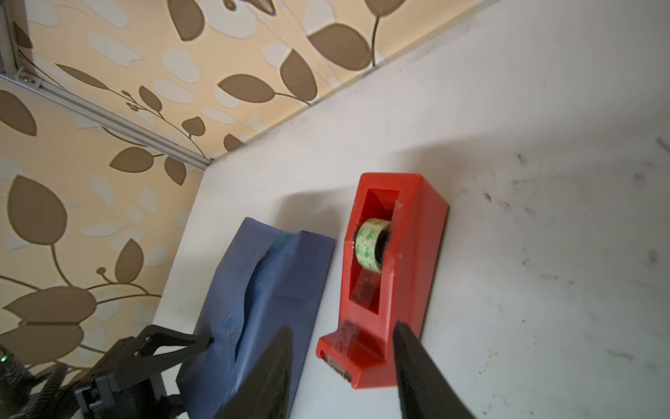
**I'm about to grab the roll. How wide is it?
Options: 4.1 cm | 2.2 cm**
2.2 cm

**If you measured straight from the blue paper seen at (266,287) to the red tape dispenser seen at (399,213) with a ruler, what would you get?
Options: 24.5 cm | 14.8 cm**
14.8 cm

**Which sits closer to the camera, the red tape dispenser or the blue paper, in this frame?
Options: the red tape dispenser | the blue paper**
the red tape dispenser

